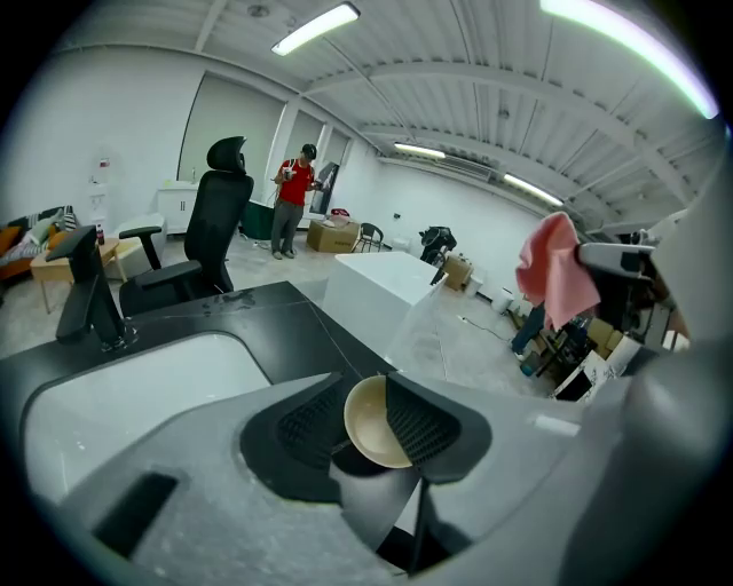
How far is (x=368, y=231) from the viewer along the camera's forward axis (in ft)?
11.661

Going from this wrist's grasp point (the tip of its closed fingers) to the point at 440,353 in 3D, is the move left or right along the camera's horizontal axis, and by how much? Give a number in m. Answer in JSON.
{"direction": "right", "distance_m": 0.743}

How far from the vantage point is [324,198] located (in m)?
4.238

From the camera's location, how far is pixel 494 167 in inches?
109.72

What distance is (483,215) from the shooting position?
3.551 m

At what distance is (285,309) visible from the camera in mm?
353

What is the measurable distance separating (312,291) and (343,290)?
0.651 m

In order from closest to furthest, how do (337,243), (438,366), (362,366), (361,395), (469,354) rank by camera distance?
1. (361,395)
2. (362,366)
3. (438,366)
4. (469,354)
5. (337,243)

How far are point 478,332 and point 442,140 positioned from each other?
350.6cm

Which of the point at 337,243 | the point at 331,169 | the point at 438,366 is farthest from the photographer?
the point at 331,169

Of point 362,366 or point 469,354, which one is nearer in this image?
point 362,366

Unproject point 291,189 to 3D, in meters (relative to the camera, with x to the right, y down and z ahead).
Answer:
(-0.929, -1.218, 1.887)

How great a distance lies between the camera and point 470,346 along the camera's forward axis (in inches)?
73.47

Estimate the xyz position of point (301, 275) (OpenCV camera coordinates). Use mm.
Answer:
(-799, -147, 2068)

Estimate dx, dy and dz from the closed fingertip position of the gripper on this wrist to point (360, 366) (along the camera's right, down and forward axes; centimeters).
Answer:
(-1.9, 8.8, 17.9)

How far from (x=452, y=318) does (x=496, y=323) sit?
1.251 meters

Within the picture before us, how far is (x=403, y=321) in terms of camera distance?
1.089m

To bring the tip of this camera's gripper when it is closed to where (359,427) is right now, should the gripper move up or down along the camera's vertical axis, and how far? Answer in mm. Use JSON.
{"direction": "down", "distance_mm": 137}

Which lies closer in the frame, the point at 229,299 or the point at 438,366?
the point at 229,299

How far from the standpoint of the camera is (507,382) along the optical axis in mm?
1425

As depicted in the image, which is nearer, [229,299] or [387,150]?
[229,299]

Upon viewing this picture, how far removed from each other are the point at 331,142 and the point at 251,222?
8.978 feet

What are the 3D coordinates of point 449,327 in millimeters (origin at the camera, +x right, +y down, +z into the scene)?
(1095, 539, 2110)

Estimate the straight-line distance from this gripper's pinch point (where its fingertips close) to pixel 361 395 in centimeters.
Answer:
14.1

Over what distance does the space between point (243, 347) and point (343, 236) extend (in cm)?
302.1

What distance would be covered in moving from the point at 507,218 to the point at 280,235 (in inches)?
187.16

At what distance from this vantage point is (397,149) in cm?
400.1
